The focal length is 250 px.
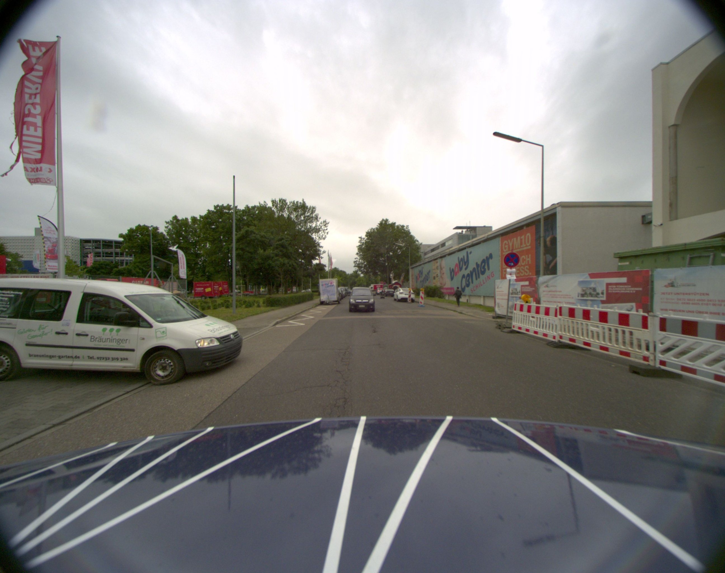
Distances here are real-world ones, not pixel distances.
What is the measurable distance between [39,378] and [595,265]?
2520cm

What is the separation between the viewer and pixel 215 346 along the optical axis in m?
4.92

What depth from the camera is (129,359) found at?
14.3ft

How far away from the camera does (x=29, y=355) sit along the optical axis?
4.26 m

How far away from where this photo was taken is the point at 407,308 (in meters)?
20.1

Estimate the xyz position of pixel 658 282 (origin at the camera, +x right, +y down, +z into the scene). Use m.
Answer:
(7.01, -0.16, 6.06)

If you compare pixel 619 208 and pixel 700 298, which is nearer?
pixel 700 298

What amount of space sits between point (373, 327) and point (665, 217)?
1431cm

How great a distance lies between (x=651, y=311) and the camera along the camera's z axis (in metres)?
6.24

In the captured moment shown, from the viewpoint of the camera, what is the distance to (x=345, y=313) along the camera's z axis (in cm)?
1630

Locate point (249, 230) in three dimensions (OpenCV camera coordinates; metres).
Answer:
(-17.34, -8.86, 38.76)

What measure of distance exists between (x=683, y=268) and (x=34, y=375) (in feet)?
48.4

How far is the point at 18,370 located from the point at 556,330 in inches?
443

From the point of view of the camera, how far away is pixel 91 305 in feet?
14.6

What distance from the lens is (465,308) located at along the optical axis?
64.8ft

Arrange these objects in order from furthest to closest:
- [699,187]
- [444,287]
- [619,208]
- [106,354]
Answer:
1. [444,287]
2. [619,208]
3. [699,187]
4. [106,354]

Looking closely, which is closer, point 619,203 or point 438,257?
point 619,203

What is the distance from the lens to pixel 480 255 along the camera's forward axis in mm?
29365

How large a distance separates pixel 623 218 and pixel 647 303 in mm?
16242

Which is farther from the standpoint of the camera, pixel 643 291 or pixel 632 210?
pixel 632 210

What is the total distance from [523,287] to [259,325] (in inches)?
462

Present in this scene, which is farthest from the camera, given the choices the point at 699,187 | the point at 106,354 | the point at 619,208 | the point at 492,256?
the point at 492,256

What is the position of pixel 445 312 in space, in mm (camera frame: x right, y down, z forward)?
(5624, 1601, 17547)
